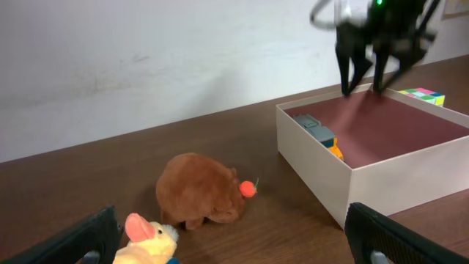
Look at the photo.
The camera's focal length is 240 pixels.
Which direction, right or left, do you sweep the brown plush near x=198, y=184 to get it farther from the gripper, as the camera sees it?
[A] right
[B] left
[B]
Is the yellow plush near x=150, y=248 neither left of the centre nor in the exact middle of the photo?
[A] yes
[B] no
[B]
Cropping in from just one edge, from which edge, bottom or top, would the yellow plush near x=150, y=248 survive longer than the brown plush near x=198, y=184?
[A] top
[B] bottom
[A]
